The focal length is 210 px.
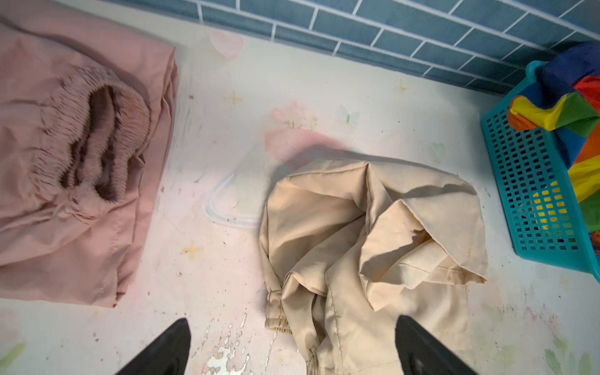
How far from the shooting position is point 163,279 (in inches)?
10.06

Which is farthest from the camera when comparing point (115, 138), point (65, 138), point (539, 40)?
point (539, 40)

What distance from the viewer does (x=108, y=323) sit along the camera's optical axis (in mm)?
233

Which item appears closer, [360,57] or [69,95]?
[69,95]

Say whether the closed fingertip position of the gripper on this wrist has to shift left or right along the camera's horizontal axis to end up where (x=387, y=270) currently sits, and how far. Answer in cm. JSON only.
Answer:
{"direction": "right", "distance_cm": 11.5}

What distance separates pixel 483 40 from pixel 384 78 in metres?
0.19

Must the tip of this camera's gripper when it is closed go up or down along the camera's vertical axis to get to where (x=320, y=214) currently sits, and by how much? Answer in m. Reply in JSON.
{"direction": "up", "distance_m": 0.034}

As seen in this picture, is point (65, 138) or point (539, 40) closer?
point (65, 138)

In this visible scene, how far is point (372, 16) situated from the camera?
356 mm

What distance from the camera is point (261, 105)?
340 millimetres

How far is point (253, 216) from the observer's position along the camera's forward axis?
0.30 meters

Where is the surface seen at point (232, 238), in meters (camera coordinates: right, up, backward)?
(-0.082, -0.045, -0.287)

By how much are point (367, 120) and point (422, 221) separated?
0.21 meters

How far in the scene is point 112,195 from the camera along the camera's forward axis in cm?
23.7

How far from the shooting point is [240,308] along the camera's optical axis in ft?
0.89

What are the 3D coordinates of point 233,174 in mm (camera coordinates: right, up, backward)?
(-86, 38, -304)

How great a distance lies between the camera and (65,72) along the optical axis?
233mm

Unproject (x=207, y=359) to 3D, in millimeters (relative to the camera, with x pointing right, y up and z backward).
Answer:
(-102, -175, -251)

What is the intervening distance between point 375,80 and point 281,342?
0.46 meters

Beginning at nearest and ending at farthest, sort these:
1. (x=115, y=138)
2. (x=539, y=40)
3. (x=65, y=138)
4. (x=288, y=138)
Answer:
(x=65, y=138) → (x=115, y=138) → (x=288, y=138) → (x=539, y=40)

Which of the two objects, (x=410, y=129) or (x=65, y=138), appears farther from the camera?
(x=410, y=129)

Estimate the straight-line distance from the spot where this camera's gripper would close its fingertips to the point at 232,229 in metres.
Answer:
0.21

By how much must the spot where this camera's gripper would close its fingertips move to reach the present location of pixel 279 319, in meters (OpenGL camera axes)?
(-0.015, -0.082, -0.164)

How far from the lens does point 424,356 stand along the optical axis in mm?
72

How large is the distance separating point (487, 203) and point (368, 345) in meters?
0.41

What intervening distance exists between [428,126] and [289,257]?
385mm

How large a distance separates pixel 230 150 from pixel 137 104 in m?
0.12
